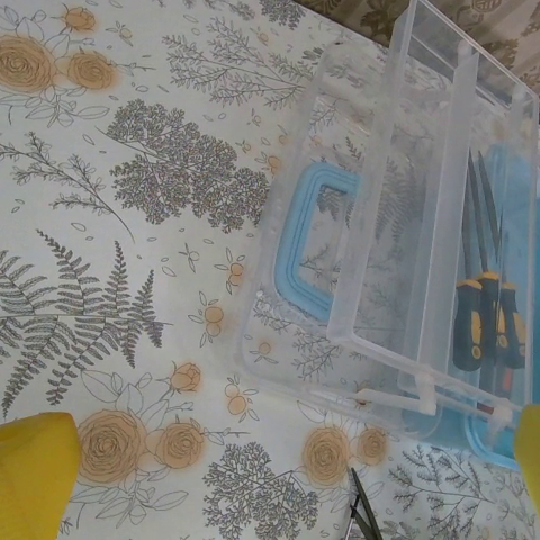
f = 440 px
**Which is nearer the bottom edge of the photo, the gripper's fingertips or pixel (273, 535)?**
Pixel (273, 535)

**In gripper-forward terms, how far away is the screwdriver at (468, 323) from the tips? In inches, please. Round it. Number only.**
7

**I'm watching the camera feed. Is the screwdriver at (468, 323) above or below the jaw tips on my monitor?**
Above

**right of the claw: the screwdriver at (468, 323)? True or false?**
True

